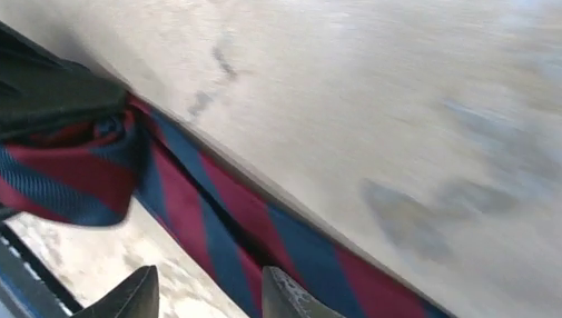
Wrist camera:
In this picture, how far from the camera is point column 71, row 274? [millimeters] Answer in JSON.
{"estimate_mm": 324}
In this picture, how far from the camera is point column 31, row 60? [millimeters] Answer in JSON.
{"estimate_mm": 180}
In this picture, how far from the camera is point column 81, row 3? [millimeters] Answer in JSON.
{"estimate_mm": 188}
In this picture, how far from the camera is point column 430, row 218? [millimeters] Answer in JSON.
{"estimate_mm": 146}
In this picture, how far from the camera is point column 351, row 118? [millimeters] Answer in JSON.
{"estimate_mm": 145}
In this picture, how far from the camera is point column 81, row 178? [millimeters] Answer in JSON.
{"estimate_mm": 177}
